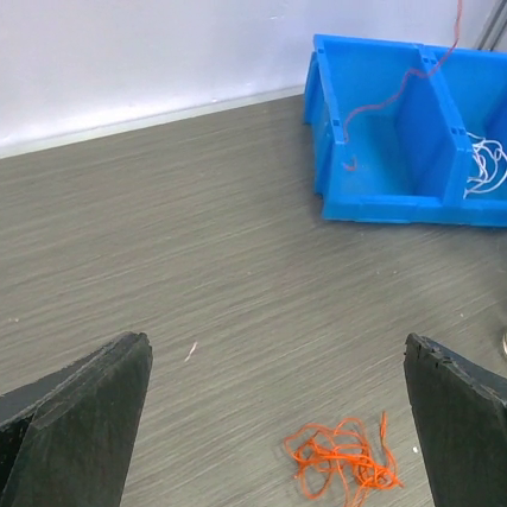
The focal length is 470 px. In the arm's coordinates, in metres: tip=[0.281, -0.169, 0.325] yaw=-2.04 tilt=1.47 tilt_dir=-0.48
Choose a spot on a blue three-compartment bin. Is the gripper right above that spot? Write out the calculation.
Blue three-compartment bin: pixel (381, 201)
Where the gripper would land: (234, 504)
Gap right in the image ≈ 0.150 m
Gap up in the image ≈ 0.315 m
Image right, in the arm's axes = (cos(yaw), sin(yaw)) = (cos(-2.04), sin(-2.04)) = (-0.452, -0.892)
Image up, in the arm's axes = (-sin(yaw), cos(yaw)) = (0.892, -0.452)
Move = gap right · image right + gap up · image up = 0.150 · (-0.452, -0.892) + 0.315 · (0.892, -0.452) = (0.213, -0.276) m
New position = tip + move = (0.281, -0.169) + (0.213, -0.276) = (0.494, -0.445) m
Distance to move = √(0.213² + (-0.276)²) = 0.349 m
Lined up (within 0.02 m)? 0.349 ≥ 0.02, so no
